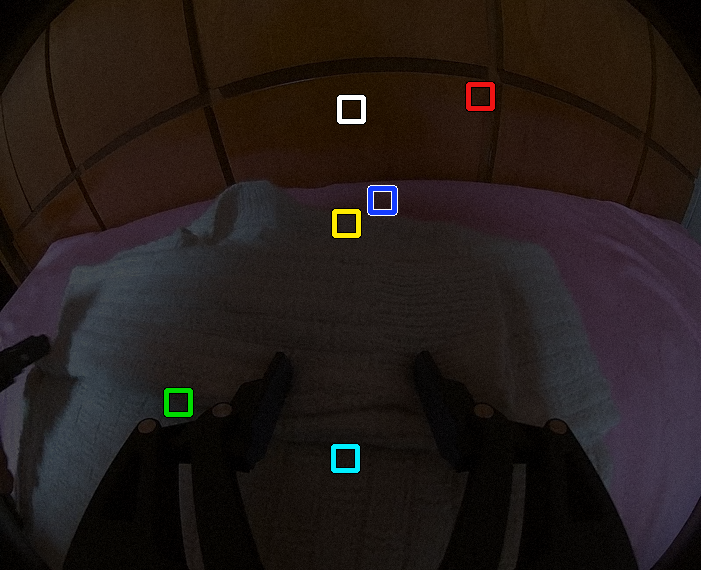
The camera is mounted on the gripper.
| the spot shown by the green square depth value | 10.4 cm |
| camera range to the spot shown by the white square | 26.9 cm |
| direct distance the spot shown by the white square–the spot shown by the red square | 16.4 cm |
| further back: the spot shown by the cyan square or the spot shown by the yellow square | the spot shown by the yellow square |
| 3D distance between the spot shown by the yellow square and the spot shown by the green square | 15.9 cm |
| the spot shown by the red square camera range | 23.8 cm |
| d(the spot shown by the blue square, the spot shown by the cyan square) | 27.1 cm |
